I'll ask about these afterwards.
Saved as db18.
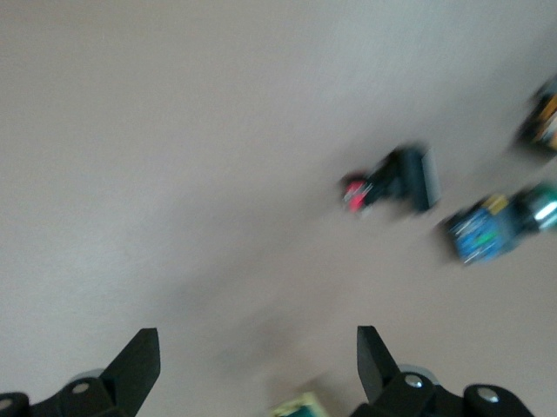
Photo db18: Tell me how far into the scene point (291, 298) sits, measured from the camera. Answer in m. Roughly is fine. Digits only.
0.30
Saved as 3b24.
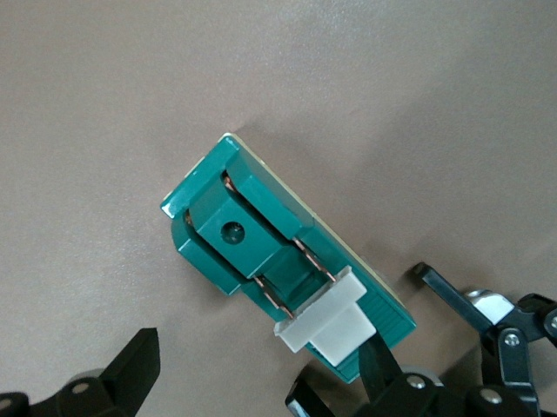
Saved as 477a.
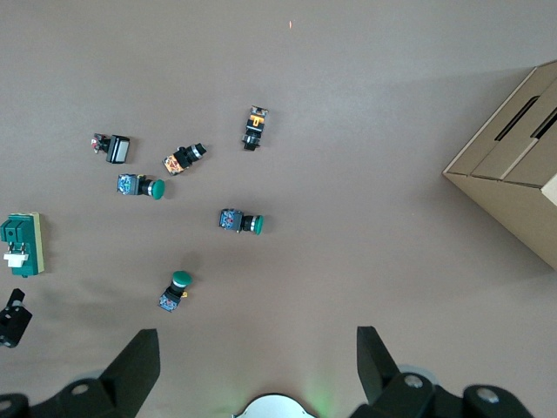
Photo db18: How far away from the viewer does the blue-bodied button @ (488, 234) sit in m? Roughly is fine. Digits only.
0.25
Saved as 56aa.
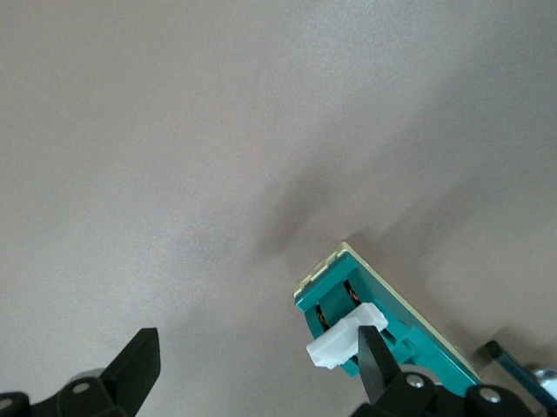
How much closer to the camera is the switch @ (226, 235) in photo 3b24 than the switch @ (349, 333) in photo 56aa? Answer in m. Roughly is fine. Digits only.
0.04
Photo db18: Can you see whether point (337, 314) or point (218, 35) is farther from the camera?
point (337, 314)
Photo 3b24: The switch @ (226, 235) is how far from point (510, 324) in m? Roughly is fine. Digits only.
0.13
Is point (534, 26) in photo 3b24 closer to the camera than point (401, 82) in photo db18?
yes
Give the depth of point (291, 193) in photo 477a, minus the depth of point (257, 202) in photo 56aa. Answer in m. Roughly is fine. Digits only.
0.43
